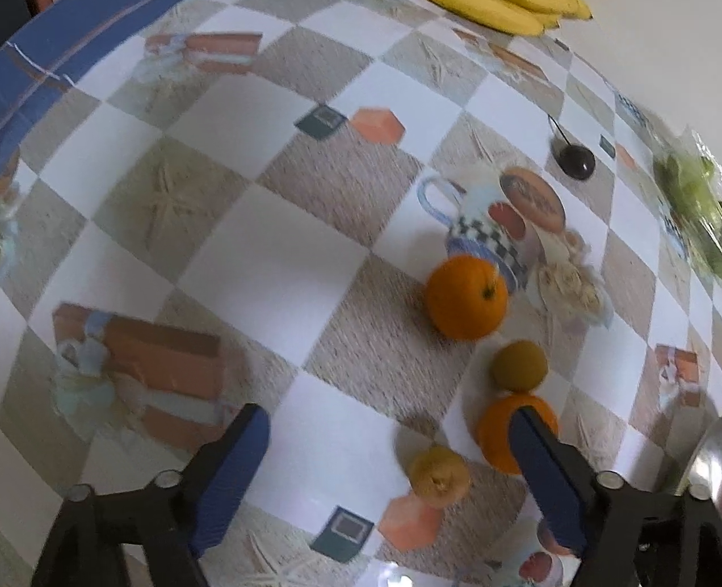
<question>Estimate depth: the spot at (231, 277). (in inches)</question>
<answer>Around 5.7 in.</answer>
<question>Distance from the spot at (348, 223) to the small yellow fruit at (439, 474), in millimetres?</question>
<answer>116 mm or so.</answer>
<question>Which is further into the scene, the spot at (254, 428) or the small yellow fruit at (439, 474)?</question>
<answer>That's the small yellow fruit at (439, 474).</answer>
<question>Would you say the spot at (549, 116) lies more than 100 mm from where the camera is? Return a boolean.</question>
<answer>True</answer>
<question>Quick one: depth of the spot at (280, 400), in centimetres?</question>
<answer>It's roughly 13.5 cm from the lens.</answer>
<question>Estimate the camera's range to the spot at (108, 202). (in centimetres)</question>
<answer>The spot at (108, 202) sits about 13.9 cm away.</answer>
